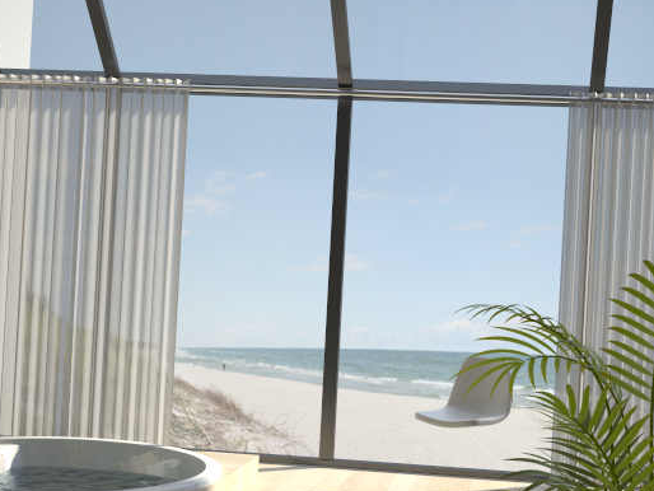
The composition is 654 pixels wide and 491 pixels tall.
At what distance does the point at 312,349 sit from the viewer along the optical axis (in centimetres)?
1643

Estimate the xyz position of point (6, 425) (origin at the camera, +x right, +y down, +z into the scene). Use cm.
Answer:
(-180, 102, 645)

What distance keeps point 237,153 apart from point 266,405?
12.0 ft

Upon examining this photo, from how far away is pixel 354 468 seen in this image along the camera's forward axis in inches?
243

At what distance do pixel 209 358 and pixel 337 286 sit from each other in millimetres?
10192

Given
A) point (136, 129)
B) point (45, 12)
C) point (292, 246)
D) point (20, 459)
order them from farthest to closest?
1. point (292, 246)
2. point (45, 12)
3. point (136, 129)
4. point (20, 459)

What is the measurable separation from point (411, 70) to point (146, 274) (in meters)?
10.8

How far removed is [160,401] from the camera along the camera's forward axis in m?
6.27

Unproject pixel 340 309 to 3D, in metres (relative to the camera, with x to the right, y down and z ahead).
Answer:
(0.08, 0.36, 6.24)

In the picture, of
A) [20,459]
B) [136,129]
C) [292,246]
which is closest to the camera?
[20,459]

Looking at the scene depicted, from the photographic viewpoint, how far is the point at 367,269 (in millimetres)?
16470

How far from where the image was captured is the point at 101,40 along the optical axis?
634 cm

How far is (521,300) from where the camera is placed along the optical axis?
53.1ft

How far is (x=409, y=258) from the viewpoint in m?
16.4

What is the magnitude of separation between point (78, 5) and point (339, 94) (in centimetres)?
1032

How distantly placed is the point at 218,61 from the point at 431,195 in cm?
363

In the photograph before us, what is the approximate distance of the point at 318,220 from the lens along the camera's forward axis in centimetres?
1648

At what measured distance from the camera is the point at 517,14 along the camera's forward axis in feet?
53.6

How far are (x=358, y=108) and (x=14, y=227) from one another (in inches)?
413

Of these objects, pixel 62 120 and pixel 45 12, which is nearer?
pixel 62 120

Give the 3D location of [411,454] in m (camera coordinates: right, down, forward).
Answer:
(1.24, 3.06, 16.34)

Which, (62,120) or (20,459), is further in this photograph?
(62,120)

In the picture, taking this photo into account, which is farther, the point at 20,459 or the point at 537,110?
the point at 537,110
